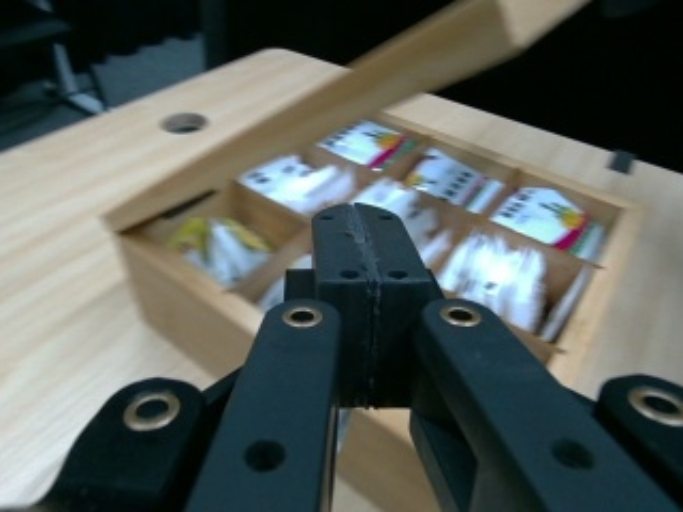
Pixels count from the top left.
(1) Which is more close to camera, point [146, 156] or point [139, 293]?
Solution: point [139, 293]
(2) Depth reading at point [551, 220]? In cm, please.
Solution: 29.4
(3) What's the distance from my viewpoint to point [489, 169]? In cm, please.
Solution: 33.6
